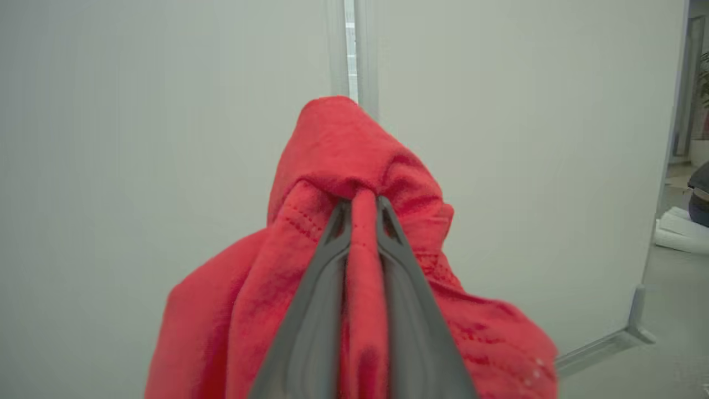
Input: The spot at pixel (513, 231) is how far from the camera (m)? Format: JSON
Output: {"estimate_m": 0.616}
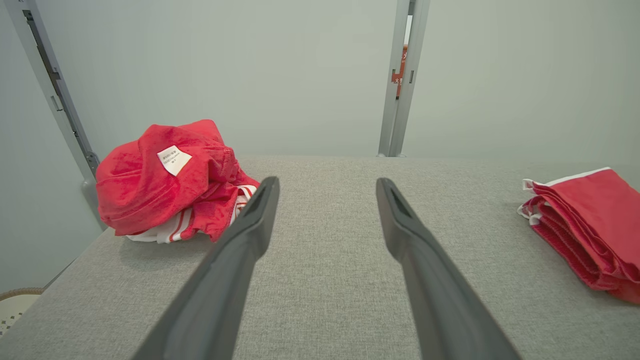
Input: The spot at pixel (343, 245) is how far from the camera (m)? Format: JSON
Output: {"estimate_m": 0.269}
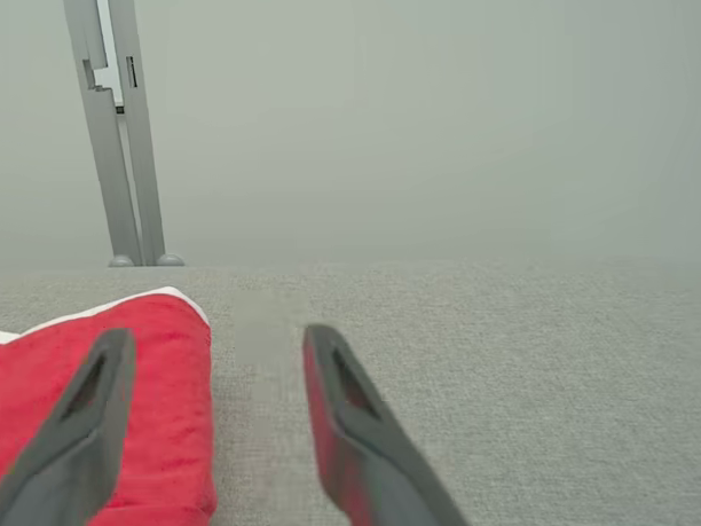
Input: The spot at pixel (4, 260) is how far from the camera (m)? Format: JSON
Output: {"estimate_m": 0.731}
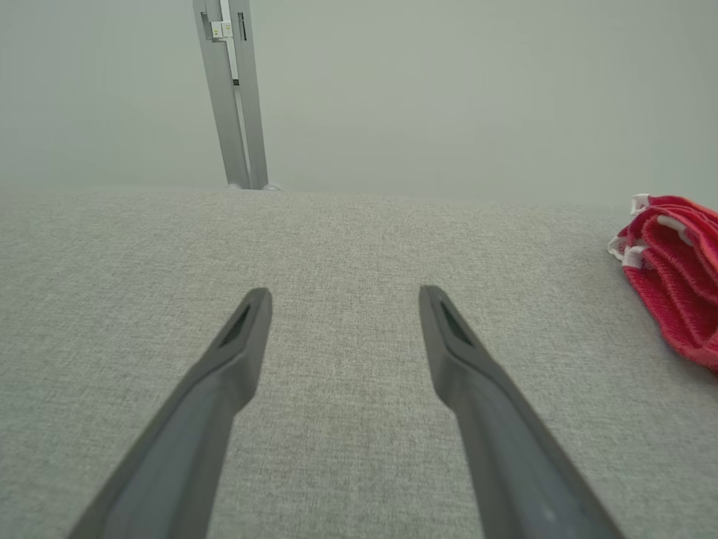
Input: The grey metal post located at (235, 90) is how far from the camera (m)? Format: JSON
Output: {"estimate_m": 0.570}
